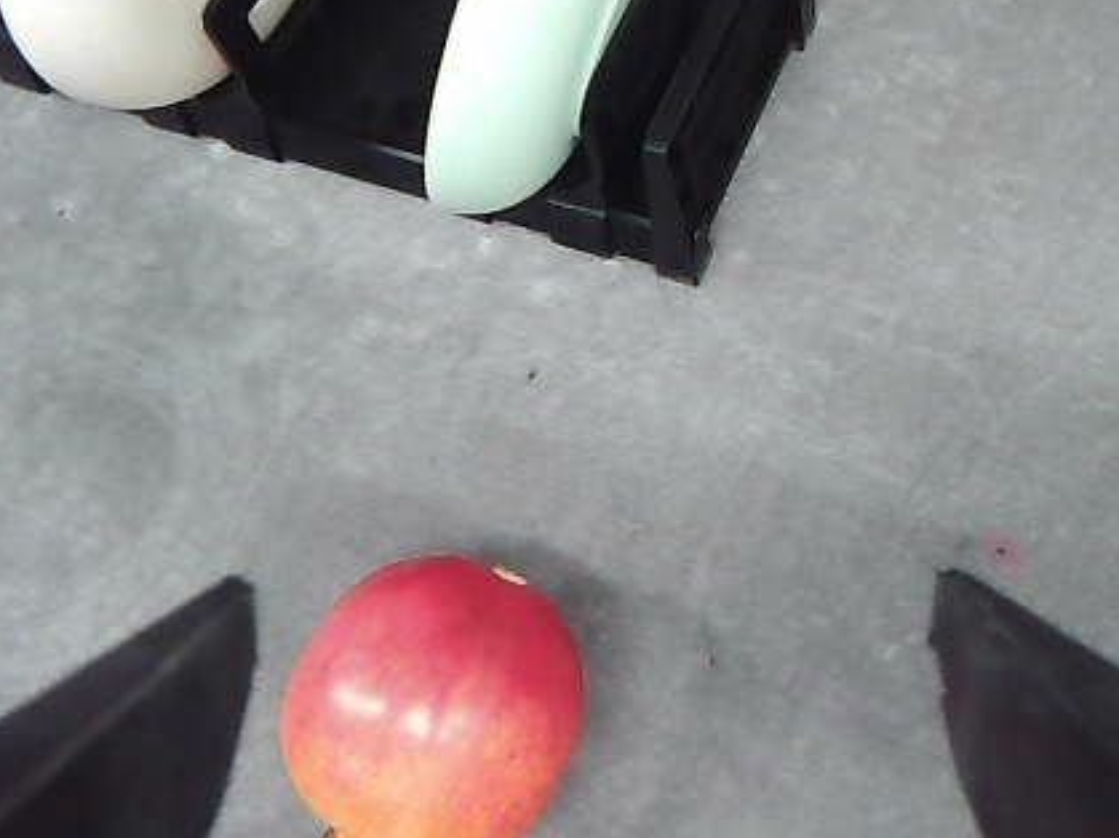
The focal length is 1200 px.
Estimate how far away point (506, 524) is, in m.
0.391
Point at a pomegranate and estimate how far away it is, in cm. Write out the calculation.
Pixel: (428, 716)
Endpoints: (281, 749), (580, 678)
Apparent size = √((580 - 281)² + (749 - 678)²) = 307 px
Physical size ≈ 7.9 cm
Distance = focal length · physical size / apparent size = 1200 · 7.9 / 307 = 30.9 cm
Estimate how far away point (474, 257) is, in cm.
44.1
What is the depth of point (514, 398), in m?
0.412
